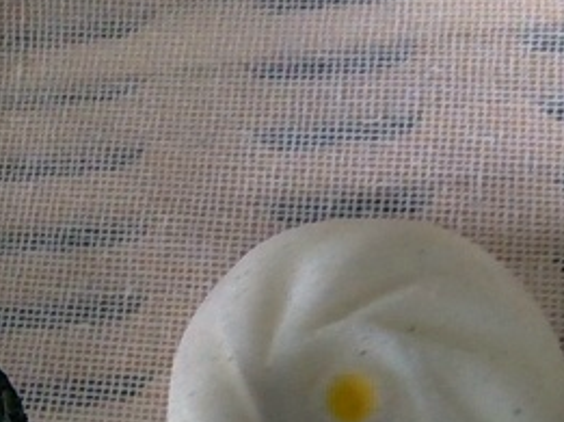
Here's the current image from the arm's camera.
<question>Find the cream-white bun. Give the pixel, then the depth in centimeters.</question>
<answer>x=366, y=418, 10.1 cm</answer>
